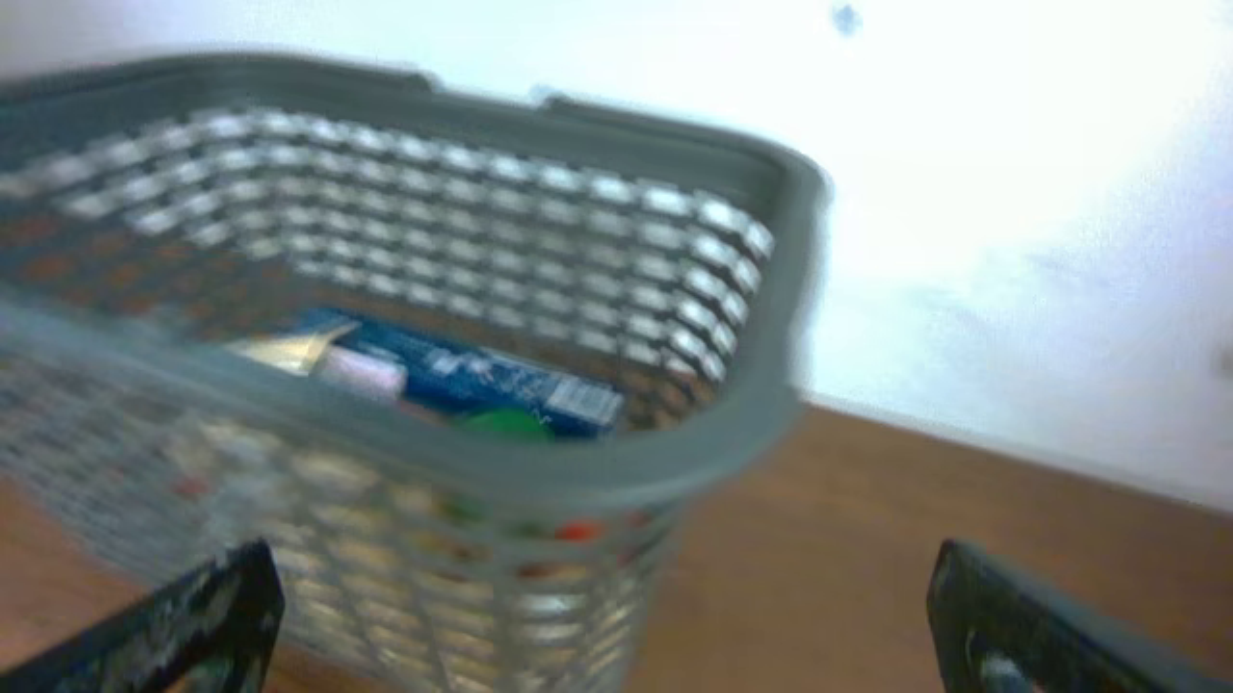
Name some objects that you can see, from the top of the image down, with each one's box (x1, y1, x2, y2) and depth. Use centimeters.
gray plastic basket: [0, 56, 826, 693], 40.6 cm
blue box: [289, 308, 626, 439], 45.0 cm

